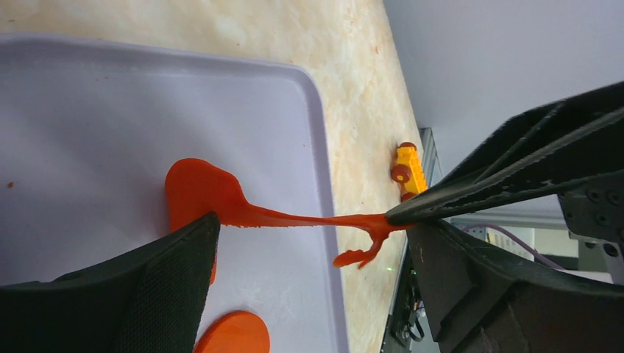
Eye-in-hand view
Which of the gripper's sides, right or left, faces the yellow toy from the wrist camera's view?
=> Right
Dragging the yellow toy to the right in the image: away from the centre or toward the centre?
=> Away from the centre
